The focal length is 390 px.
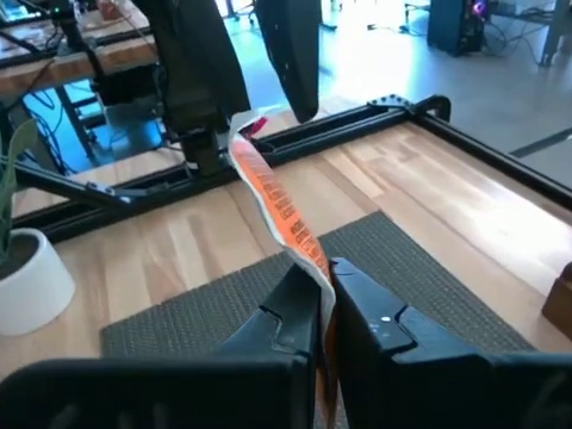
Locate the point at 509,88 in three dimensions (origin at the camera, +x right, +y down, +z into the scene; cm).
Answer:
(155.8, -87.7, 266.2)

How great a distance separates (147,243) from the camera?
51.6 centimetres

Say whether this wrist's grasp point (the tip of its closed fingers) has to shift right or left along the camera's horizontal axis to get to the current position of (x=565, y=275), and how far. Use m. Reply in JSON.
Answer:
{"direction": "right", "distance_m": 0.231}

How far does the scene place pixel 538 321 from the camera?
35.6 cm

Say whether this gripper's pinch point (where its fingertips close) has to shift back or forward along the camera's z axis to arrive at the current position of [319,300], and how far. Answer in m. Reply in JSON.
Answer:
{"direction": "back", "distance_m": 0.026}

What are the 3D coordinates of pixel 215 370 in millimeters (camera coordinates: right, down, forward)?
(-6, 14, 34)

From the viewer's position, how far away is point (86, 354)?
0.391 meters

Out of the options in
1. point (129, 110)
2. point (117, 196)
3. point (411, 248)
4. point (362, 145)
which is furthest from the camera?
point (129, 110)

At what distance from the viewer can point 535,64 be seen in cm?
291.0

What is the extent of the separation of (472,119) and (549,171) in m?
0.626

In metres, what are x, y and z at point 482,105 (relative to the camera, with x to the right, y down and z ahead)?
(1.282, -0.713, 2.505)

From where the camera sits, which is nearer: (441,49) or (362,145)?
(362,145)

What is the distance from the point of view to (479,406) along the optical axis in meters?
0.038

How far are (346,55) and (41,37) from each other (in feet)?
8.844

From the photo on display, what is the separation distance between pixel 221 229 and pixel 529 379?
1.630 ft

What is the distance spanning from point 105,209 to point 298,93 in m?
0.506

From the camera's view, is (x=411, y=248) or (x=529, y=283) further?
(x=411, y=248)

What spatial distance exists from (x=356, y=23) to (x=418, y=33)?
809mm

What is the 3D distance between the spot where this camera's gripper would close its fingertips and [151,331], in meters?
0.346

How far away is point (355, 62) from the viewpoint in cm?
337.4

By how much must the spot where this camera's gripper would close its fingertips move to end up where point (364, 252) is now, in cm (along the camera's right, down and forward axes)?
(7.9, 2.5, 34.5)

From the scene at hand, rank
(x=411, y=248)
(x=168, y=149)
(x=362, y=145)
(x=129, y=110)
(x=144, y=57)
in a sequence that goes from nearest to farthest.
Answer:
(x=411, y=248) → (x=362, y=145) → (x=168, y=149) → (x=144, y=57) → (x=129, y=110)

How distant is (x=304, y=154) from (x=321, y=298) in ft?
1.847

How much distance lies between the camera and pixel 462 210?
489 mm

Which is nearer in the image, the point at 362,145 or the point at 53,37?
the point at 362,145

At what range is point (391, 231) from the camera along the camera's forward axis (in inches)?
18.75

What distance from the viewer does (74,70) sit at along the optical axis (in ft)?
4.247
